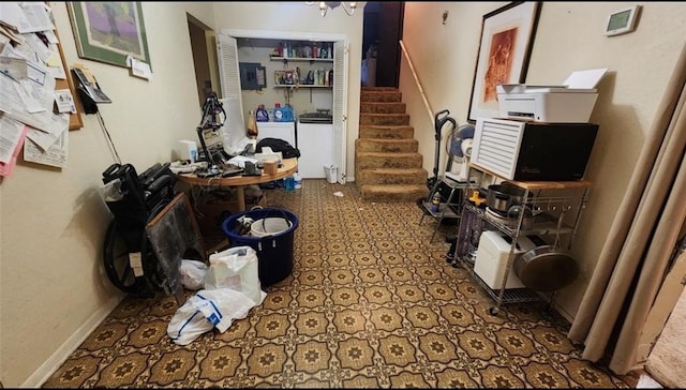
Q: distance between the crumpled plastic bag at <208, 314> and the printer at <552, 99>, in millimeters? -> 1676 millimeters or so.
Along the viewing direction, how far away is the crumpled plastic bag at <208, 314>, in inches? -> 56.2 inches from the camera.
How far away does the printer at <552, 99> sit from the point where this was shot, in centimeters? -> Maybe 136.0 centimeters.
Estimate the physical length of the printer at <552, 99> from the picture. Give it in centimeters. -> It's 41.4 centimeters long.
